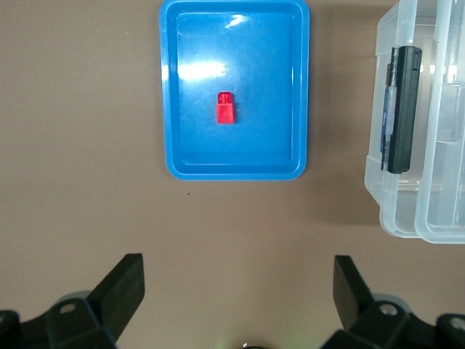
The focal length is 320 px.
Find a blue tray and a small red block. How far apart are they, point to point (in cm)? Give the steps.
Blue tray: pixel (189, 140), depth ≈ 63.1 cm
Small red block: pixel (226, 107), depth ≈ 59.0 cm
Gap in the image plane ≈ 9.6 cm
Depth gap = 63.1 - 59.0 = 4.1 cm
Straight-line distance = √(gap in the image plane² + depth gap²) = √(9.6² + 4.1²) = 10.4 cm
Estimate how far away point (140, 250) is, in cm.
67.1
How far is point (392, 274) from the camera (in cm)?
68.8
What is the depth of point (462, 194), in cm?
64.7
